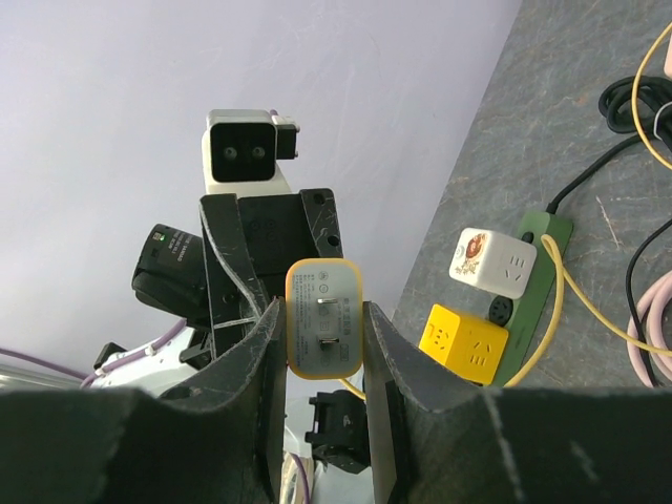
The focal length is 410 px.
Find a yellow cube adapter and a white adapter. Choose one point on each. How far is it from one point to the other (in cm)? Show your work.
Yellow cube adapter: pixel (463, 341), depth ≈ 39.9 cm
White adapter: pixel (494, 261), depth ≈ 39.2 cm
Gap across the image ≈ 8.2 cm
Depth gap = 39.9 − 39.2 = 0.7 cm
Distance = √(gap across the image² + depth gap²) = √(8.2² + 0.7²) = 8.2 cm
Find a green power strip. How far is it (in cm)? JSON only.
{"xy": [538, 223], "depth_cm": 42.1}
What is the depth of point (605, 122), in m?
0.416
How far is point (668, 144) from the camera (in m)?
0.315
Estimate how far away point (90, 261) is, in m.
0.744
